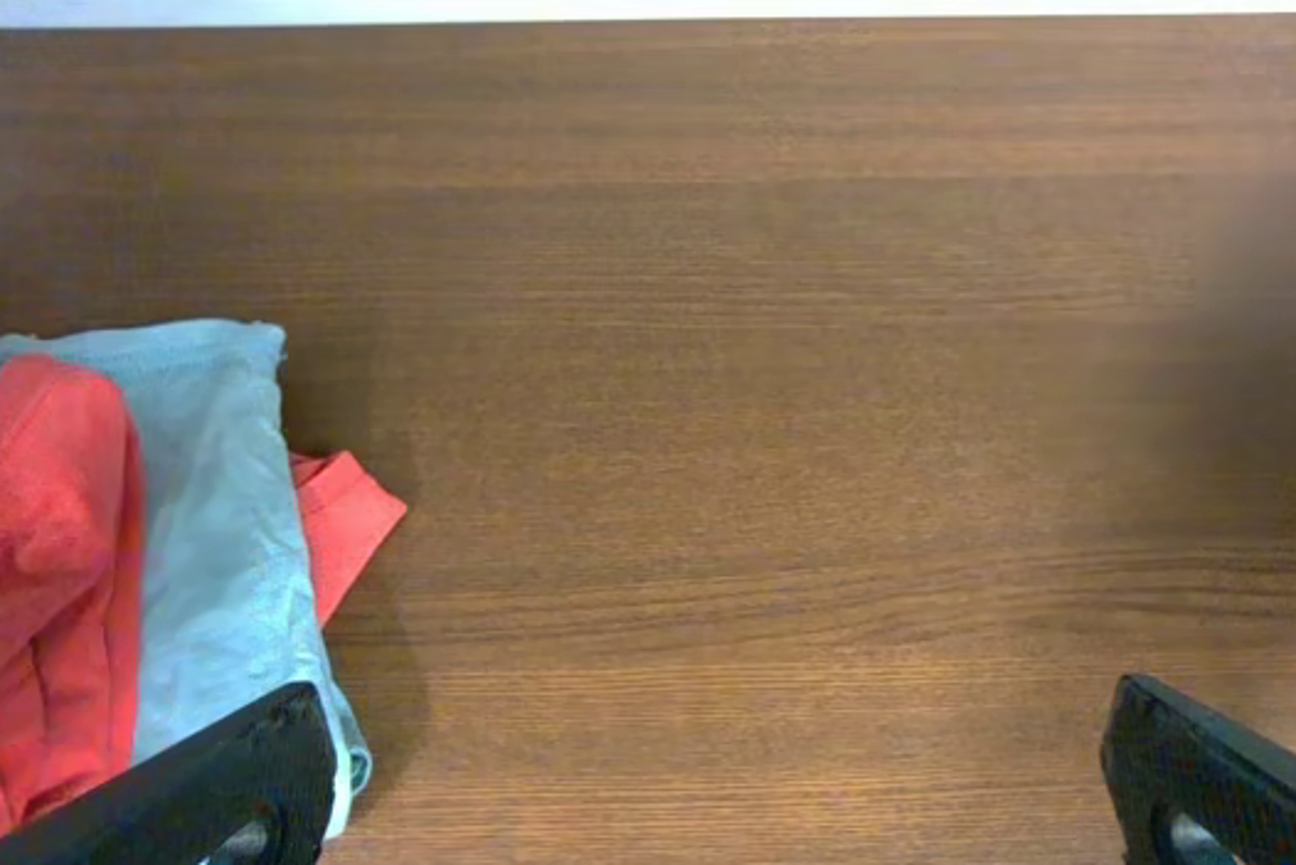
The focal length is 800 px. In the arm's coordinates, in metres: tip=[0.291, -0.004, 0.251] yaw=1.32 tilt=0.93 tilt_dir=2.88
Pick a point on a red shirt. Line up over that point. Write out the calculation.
Red shirt: pixel (20, 587)
Where the gripper would land: (713, 811)
Offset right in the image ≈ -0.238 m
Offset up in the image ≈ 0.064 m
Image right, in the arm's axes = (cos(yaw), sin(yaw)) = (cos(1.32), sin(1.32)) = (0.248, 0.969)
Image up, in the arm's axes = (-sin(yaw), cos(yaw)) = (-0.969, 0.248)
Move = offset right × image right + offset up × image up = -0.238 × (0.248, 0.969) + 0.064 × (-0.969, 0.248) = (-0.121, -0.215) m
Target = tip + move = (0.291, -0.004) + (-0.121, -0.215) = (0.170, -0.219) m
Length of the move = √((-0.121)² + (-0.215)²) = 0.247 m
Lined up to begin with (within 0.02 m)? 0.247 ≥ 0.02, so no
